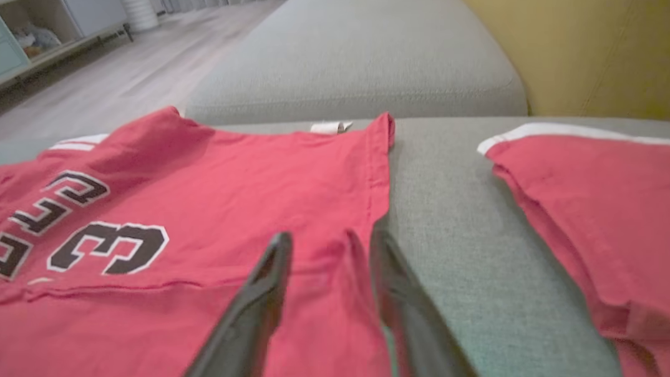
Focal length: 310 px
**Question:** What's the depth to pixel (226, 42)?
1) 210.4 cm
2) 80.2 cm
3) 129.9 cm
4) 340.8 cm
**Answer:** 1

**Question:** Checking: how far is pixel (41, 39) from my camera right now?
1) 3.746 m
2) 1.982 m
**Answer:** 2

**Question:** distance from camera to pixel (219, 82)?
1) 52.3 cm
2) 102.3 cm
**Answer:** 1

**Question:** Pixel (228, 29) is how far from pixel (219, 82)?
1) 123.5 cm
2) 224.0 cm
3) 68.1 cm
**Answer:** 2

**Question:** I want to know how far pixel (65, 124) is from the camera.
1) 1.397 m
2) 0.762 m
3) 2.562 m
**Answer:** 1

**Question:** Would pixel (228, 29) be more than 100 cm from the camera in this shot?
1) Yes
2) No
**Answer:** 1

